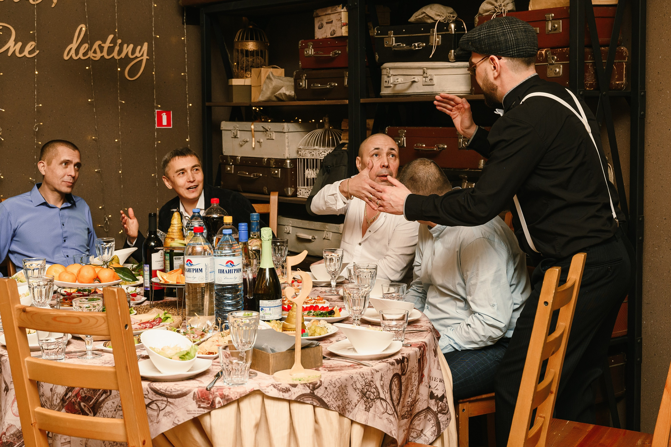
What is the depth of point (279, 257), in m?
4.04
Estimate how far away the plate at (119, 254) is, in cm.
402.0
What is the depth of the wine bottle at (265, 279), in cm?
316.7
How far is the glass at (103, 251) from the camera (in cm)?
400.4
